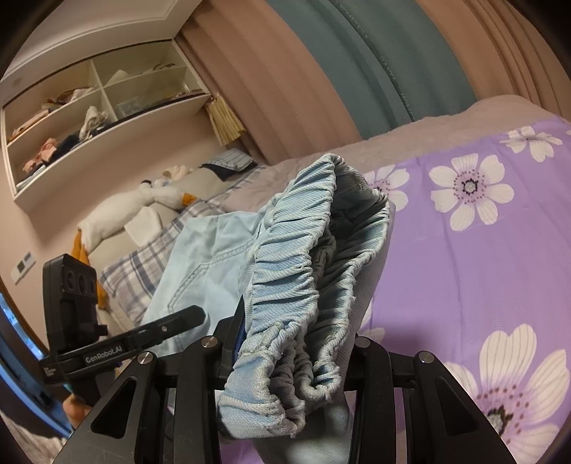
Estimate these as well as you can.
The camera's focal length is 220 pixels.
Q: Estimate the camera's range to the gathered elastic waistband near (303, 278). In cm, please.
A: 6.8cm
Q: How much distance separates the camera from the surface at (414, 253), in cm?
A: 36.6cm
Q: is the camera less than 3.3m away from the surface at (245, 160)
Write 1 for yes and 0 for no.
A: 1
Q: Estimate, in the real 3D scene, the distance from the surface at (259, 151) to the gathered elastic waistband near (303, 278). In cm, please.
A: 173.6cm
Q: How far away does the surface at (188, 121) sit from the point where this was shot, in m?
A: 1.470m
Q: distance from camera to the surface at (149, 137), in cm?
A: 125.0cm
